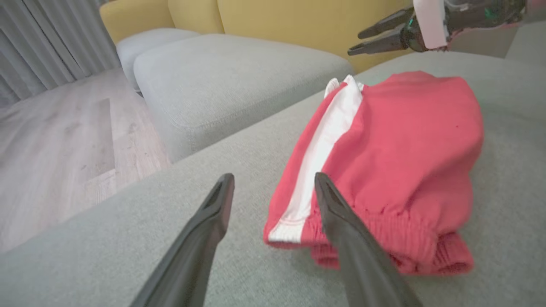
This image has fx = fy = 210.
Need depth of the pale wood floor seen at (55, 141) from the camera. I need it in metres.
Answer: Depth: 1.260 metres.
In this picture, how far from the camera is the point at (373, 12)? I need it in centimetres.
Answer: Roughly 55.7 centimetres from the viewpoint.
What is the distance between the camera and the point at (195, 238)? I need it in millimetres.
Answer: It's roughly 66 millimetres from the lens.
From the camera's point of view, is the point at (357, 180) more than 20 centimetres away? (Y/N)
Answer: N.
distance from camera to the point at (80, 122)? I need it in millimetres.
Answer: Approximately 1424 millimetres.
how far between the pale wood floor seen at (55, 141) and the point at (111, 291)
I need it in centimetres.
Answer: They're about 168.4 centimetres apart.
